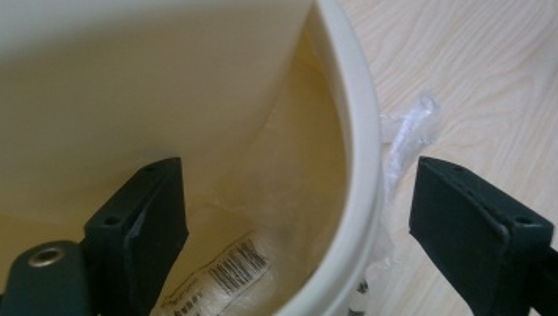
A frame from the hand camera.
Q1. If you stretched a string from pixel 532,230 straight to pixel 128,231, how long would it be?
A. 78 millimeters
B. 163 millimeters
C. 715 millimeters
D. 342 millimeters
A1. A.

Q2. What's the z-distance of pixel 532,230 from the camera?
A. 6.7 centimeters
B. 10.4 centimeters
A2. A.

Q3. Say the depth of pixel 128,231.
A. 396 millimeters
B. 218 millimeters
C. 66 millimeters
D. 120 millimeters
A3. C.

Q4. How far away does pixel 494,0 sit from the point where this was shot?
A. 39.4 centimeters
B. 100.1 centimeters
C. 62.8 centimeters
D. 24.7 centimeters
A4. A.

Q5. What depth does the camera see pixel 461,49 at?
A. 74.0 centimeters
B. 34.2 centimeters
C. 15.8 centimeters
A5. B.

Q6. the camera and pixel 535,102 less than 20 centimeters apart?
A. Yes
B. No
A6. B.

